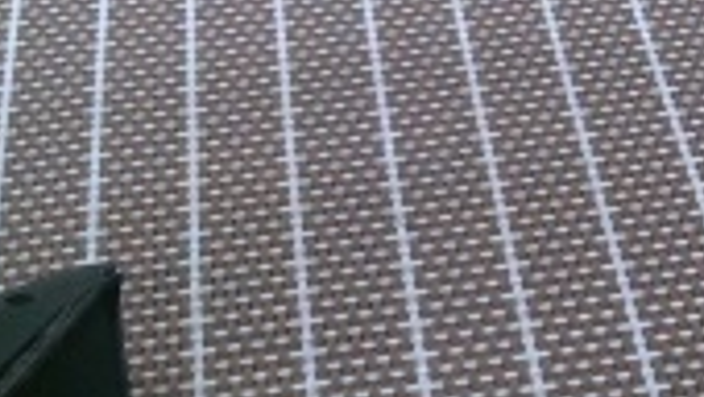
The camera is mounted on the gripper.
Tell which is farther away: the surface at (569, 51) or the surface at (701, 378).
Answer:
surface at (569, 51)
Tell which is farther away: the surface at (685, 84) or the surface at (76, 324).
Answer:
surface at (685, 84)
please estimate depth for the surface at (225, 229)
Report lengths in cm. A rough figure will do. Digits only.
Answer:
12
Judging from the image, how far is the surface at (569, 51) from the surface at (701, 378) (cm)? A rough figure will do. Digits only.
Answer:
5
How far is it from the surface at (300, 361) over to the surface at (134, 361) (cm)? A rough figure will do. Digits only.
Answer:
2
the depth at the surface at (134, 361) (cm)? A rough figure will do. Digits only.
Answer:
11
Length of the straight line joining the surface at (76, 324) and the surface at (225, 229) (cm)? A rough figure will do. Digits only.
Answer:
4
Range to the surface at (300, 361) (cm)? A rough figure will do. Digits only.
Answer:
11
